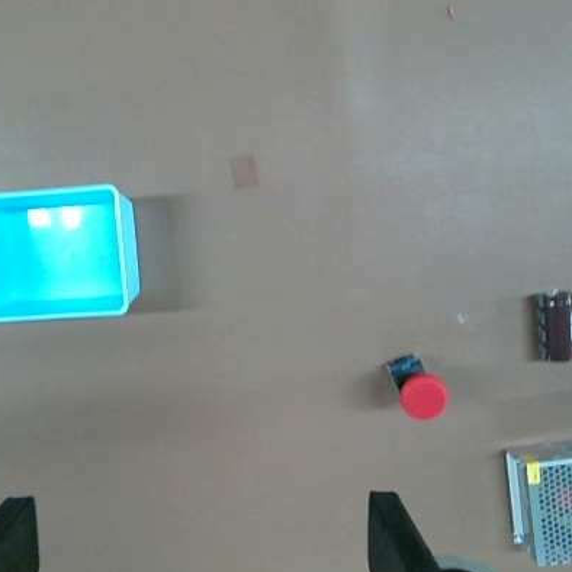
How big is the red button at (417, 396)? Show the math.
Actual size ≈ 3.8 cm
Opposite edges: (401, 396), (447, 396)
Size in the image = 447 - 401 = 46 px
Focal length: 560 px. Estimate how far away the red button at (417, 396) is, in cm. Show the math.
Distance from the camera = focal length * actual size / size in the image = 560 * 3.8 / 46 = 46.3 cm
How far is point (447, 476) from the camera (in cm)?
54.6
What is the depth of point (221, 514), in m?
0.567
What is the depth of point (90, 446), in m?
0.568
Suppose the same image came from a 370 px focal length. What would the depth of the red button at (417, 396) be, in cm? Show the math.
Distance from the camera = focal length * actual size / size in the image = 370 * 3.8 / 46 = 30.6 cm
